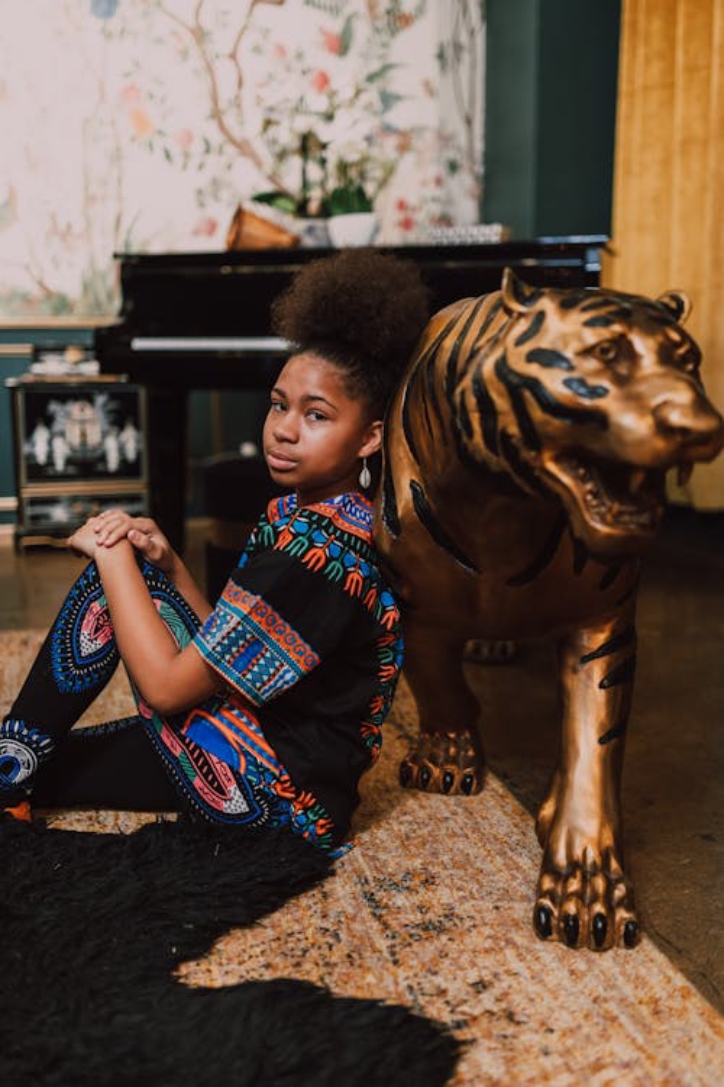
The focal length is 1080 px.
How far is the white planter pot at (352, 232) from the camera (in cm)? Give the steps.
Edges: (326, 228), (377, 228)
True size ≈ 16.3 cm
Size in pixels = 377 - 326 = 51 px
Distance = focal length × true size / size in pixels = 1080 × 16.3 / 51 = 345.2 cm
